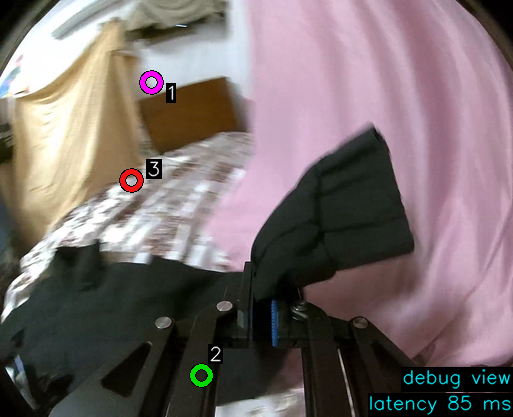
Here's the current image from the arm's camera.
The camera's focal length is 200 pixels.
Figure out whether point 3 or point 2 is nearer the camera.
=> Point 2
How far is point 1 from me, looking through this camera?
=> ~1081 mm
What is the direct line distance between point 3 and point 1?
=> ~813 mm
